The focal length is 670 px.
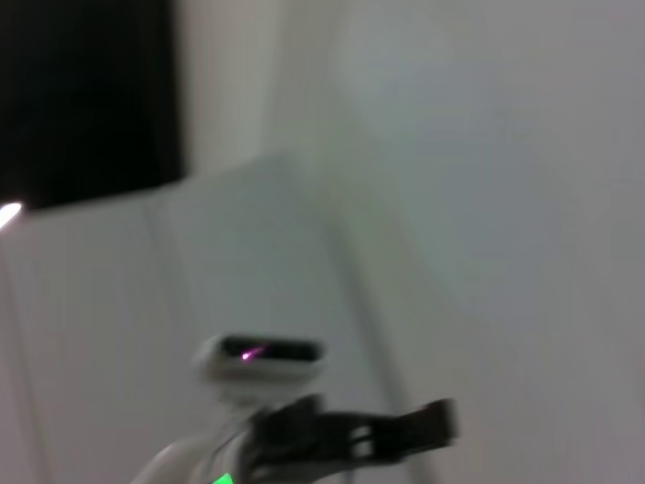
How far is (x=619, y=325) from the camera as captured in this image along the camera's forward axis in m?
0.53

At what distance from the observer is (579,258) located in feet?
1.81

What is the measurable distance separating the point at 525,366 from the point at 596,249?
0.541 feet

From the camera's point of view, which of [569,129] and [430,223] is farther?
[430,223]

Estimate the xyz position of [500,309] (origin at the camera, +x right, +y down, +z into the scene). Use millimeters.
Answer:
(179, 68, 670)

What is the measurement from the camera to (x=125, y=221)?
1.07m

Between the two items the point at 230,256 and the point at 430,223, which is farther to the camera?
the point at 230,256

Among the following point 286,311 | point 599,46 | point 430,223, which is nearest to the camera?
point 599,46

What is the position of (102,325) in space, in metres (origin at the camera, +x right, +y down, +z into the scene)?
(-0.321, 0.122, 0.989)

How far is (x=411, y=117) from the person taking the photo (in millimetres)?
756

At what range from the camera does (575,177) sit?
21.21 inches

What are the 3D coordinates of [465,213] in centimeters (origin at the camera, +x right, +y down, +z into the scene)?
(14.9, -2.9, 69.5)

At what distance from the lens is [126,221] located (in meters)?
1.07

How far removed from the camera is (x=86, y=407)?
0.93m

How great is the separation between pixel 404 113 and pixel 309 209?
1.248 ft

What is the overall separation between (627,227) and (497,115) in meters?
0.17

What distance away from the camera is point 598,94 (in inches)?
19.68

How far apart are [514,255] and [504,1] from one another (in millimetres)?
228

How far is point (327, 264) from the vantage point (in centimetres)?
106.7

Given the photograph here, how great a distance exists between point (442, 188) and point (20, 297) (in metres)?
0.65

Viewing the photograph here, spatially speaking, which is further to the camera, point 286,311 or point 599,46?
point 286,311

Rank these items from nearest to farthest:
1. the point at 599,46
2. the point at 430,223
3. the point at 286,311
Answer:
the point at 599,46 → the point at 430,223 → the point at 286,311

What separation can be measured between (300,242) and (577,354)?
1.887ft
